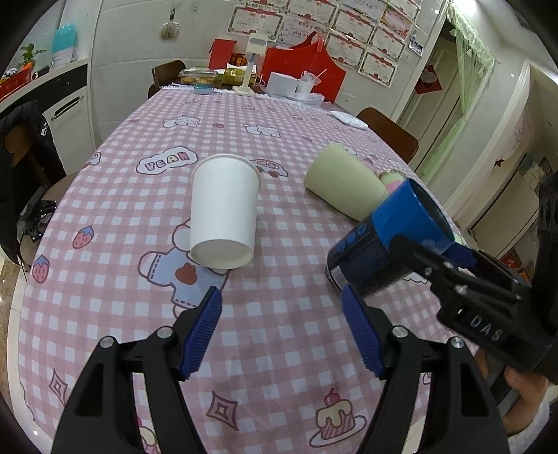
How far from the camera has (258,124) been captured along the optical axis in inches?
17.35

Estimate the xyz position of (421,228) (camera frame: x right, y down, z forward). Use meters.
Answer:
(0.095, -0.003, 0.122)

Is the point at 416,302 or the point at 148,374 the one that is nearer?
the point at 148,374

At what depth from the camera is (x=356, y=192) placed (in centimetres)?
25.4

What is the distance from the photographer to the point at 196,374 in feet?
0.40

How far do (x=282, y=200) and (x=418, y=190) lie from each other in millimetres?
172

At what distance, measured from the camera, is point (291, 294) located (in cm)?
19.2

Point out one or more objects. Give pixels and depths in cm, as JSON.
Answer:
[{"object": "bench", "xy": [279, 331], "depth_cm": 16.5}, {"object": "white paper cup", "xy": [223, 213], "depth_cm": 16.0}]

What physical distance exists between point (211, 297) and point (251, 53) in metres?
0.74

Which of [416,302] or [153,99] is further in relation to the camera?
[153,99]

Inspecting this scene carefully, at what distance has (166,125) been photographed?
0.34 meters

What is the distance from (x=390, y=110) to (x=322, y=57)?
77.9 centimetres

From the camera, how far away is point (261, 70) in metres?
0.87

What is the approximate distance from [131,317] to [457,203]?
2517 mm

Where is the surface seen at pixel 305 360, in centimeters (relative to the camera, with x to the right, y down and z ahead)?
(2.1, 10.4, 15.3)

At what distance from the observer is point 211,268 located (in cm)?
18.6

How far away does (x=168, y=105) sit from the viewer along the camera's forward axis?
41.0cm

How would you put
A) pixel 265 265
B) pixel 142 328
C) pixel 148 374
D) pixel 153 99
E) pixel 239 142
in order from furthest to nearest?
1. pixel 153 99
2. pixel 239 142
3. pixel 265 265
4. pixel 142 328
5. pixel 148 374
